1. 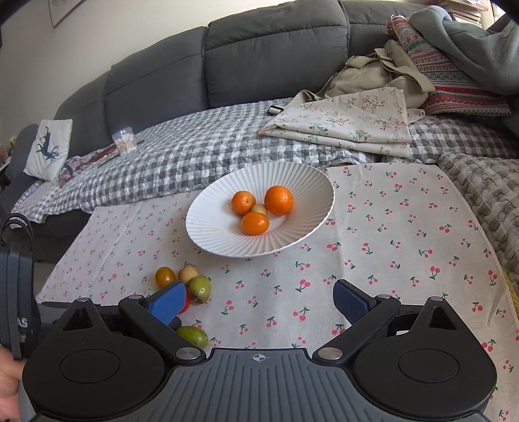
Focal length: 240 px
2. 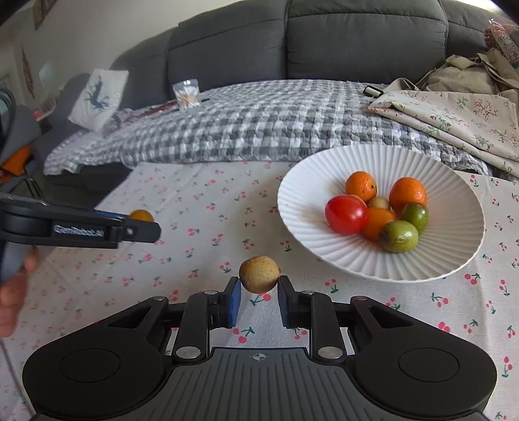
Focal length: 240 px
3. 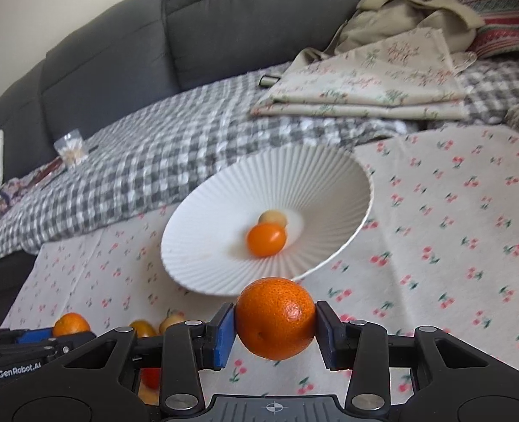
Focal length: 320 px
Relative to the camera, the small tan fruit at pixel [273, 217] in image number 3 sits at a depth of 31 cm.
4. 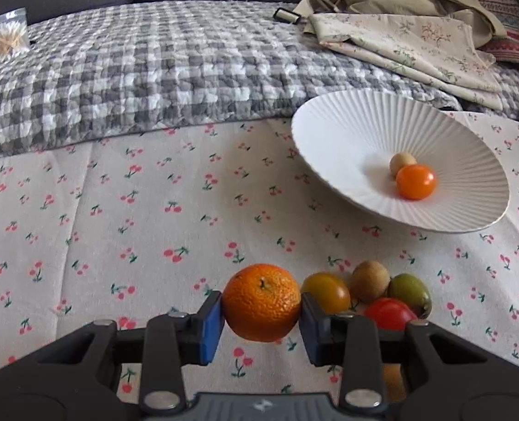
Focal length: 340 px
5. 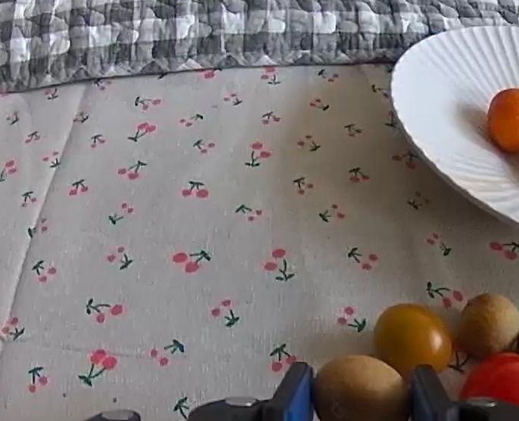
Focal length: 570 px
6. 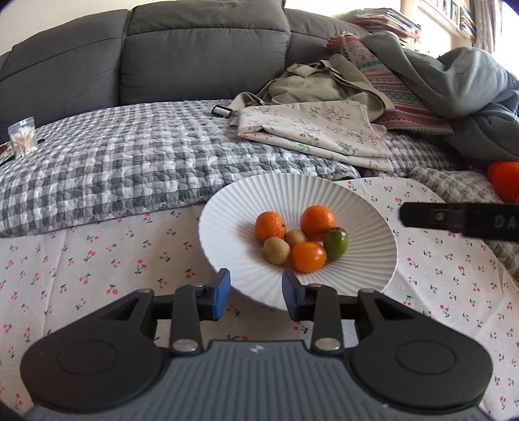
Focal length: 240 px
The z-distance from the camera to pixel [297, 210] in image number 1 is 35 cm.
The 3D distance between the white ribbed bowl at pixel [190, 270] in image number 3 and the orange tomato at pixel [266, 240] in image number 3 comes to 7 cm.
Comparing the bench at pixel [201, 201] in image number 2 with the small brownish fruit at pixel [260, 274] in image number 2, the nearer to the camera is the small brownish fruit.
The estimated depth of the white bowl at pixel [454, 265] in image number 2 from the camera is 14 cm.
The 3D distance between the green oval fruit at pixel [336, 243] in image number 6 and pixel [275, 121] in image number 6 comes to 31 cm.
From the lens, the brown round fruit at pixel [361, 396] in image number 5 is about 13 cm away.
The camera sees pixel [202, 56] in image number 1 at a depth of 83 cm.
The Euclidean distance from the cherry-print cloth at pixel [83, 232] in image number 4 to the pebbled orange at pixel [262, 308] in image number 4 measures 19 cm.
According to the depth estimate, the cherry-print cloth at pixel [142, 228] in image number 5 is 28 cm from the camera.
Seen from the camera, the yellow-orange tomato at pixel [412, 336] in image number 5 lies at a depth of 20 cm.
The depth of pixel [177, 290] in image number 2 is 22 cm.
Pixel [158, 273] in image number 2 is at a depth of 25 cm.
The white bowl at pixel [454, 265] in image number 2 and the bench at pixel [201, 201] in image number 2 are 31 cm apart.
